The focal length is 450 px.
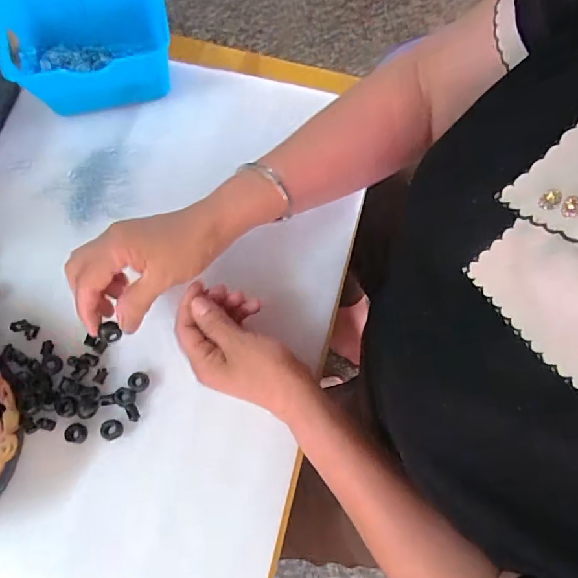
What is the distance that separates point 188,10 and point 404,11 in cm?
54.5

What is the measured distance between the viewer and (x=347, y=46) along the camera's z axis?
1164mm

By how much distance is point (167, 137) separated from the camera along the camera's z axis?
486mm

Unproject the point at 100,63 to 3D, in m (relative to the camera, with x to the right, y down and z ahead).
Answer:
(-0.194, -0.230, 0.484)

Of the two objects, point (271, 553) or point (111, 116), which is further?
point (111, 116)

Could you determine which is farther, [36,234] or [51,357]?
[36,234]

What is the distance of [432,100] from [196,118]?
25.3cm

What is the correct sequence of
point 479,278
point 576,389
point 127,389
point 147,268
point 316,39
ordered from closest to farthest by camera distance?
1. point 576,389
2. point 479,278
3. point 147,268
4. point 127,389
5. point 316,39

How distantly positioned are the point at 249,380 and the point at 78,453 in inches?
6.43

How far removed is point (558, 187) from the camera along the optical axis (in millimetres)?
204

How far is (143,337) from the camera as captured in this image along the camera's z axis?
0.396 m

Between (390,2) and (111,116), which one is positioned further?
(390,2)

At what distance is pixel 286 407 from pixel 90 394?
17.5 centimetres

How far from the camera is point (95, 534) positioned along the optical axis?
0.347 m

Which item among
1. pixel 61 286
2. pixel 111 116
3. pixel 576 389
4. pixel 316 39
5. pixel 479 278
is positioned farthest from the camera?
pixel 316 39

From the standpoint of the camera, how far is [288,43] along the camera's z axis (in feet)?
3.819

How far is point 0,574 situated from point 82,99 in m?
0.427

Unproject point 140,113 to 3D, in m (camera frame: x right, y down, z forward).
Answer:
(-0.156, -0.182, 0.487)

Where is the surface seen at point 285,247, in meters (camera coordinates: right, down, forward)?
(-0.003, -0.038, 0.432)

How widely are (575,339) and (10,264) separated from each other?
455mm

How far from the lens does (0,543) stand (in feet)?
1.132

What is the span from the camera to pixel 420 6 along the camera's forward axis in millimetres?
1215

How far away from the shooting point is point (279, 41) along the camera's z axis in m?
1.160
